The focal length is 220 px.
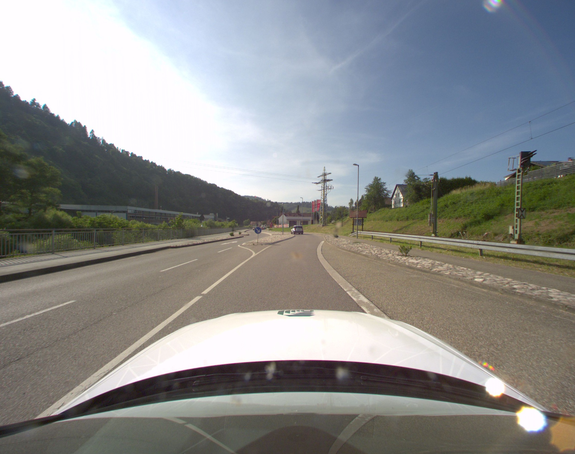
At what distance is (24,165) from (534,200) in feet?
357

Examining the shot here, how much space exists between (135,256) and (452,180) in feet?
236

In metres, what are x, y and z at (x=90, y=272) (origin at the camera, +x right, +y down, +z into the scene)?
(-6.88, 1.57, 7.93)

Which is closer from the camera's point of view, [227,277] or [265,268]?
[227,277]

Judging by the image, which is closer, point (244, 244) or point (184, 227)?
point (244, 244)

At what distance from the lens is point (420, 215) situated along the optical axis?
40685mm

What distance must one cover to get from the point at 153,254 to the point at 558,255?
673 inches

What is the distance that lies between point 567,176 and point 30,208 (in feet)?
375

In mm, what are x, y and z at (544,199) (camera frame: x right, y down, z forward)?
(23926, -2510, 20019)

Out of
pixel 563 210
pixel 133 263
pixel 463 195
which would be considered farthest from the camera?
pixel 463 195

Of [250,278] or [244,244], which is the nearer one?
[250,278]

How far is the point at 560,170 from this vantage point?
22.7 meters

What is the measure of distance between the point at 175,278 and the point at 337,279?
15.5 ft

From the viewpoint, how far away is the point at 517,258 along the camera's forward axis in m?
7.93

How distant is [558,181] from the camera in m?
20.7

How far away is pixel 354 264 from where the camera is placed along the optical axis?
8.33 metres

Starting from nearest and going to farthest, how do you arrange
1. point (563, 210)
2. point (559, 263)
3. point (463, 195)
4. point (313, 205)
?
point (559, 263)
point (563, 210)
point (463, 195)
point (313, 205)

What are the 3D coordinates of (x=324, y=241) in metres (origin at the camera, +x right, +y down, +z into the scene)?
(3.59, 1.34, 21.21)

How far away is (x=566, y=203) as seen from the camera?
1758 cm

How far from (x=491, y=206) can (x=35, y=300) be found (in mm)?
36465

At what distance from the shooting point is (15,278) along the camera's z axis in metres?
7.13

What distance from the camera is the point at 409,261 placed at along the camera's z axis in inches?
330

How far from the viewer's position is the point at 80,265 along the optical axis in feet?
30.9
